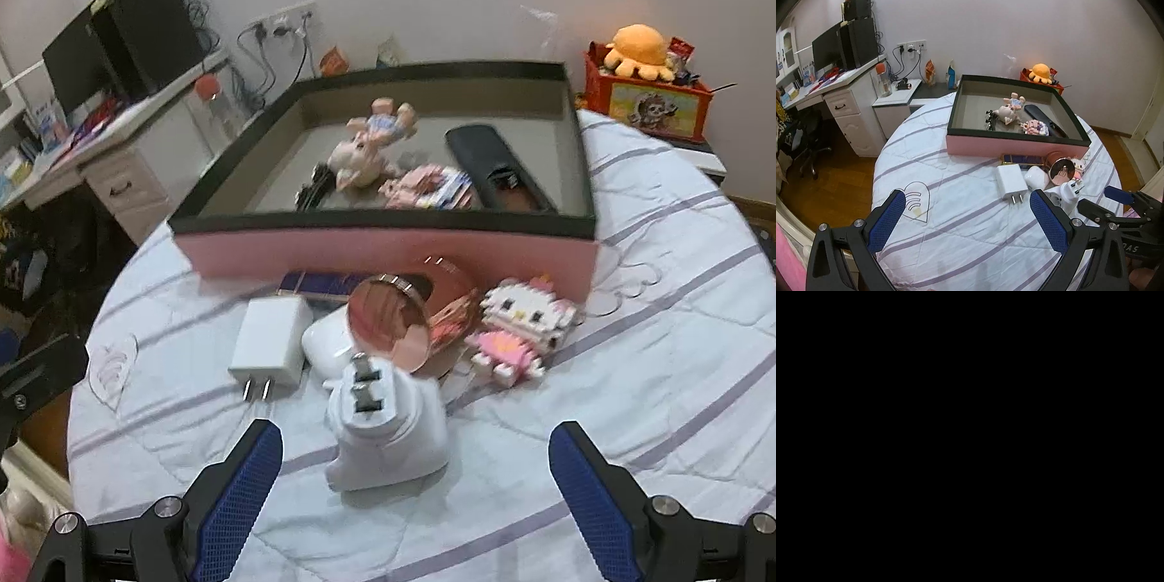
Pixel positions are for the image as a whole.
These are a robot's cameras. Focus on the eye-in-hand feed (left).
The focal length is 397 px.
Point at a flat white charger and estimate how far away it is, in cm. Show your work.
Location: (270, 342)
Edge pixels: (260, 400), (280, 295)
Apparent size = √((280 − 260)² + (400 − 295)²) = 107 px
Actual size ≈ 6.2 cm
Distance = focal length × actual size ÷ apparent size = 397 × 6.2 ÷ 107 = 23.0 cm
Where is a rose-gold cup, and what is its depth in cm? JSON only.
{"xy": [395, 326], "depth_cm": 17.6}
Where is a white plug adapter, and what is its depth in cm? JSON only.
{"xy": [386, 429], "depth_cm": 14.2}
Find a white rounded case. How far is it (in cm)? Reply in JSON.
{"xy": [329, 342], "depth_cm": 20.5}
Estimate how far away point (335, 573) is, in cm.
14.9
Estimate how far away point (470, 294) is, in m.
0.20
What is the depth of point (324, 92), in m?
0.37
